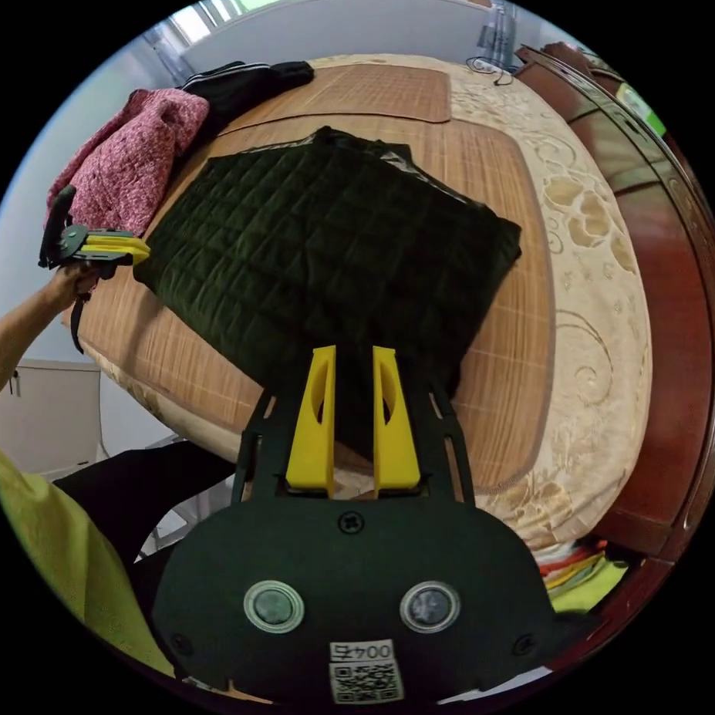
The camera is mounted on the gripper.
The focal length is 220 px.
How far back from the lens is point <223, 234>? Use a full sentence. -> Point <223, 234> sits 27.7 cm from the camera.
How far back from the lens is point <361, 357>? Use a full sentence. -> Point <361, 357> sits 24.0 cm from the camera.
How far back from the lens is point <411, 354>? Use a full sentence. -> Point <411, 354> sits 23.0 cm from the camera.
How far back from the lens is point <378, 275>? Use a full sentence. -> Point <378, 275> sits 24.4 cm from the camera.
